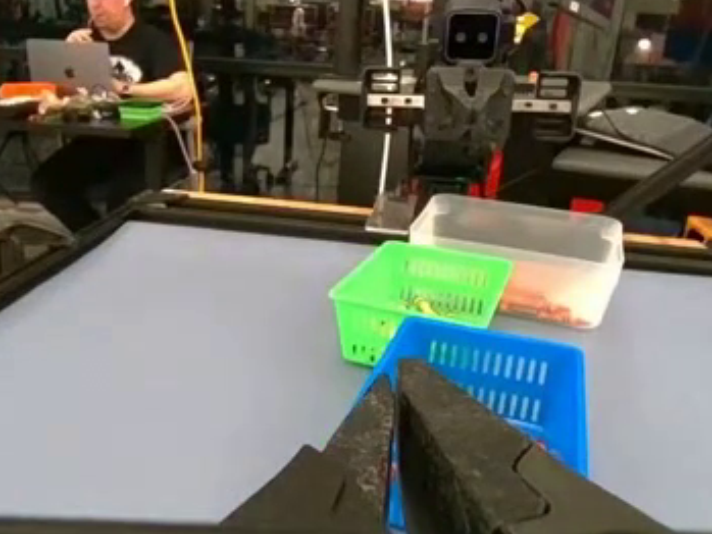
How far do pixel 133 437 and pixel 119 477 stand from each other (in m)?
0.04

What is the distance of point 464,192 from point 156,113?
5.221ft

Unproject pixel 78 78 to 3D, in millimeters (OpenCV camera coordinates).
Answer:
(-965, -655, 2236)

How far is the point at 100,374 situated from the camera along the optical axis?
0.45m

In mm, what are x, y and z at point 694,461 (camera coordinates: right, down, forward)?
(206, 119, 413)

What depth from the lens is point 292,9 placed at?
3.34 m

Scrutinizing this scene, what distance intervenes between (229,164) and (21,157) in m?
1.18

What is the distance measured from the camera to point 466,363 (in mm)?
433

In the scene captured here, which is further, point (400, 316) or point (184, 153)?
point (184, 153)

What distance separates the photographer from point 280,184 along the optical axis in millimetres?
3612

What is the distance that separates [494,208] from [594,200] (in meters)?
0.41

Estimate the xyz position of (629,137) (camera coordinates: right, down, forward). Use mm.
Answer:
(429, -204, 1070)

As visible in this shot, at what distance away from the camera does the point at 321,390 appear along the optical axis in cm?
45.2

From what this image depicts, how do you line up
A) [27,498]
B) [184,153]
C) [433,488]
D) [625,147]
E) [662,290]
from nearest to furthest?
1. [433,488]
2. [27,498]
3. [662,290]
4. [625,147]
5. [184,153]

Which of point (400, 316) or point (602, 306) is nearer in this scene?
point (400, 316)

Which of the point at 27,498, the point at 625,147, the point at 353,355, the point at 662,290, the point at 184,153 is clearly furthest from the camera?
the point at 184,153

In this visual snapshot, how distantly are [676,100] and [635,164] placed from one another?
2.83 m

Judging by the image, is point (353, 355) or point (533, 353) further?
point (353, 355)

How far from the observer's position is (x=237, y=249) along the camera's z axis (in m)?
0.71

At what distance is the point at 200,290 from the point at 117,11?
2.31m

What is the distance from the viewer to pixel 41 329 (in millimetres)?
500

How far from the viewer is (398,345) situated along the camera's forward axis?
413 millimetres

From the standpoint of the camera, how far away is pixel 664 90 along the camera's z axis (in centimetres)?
348.5
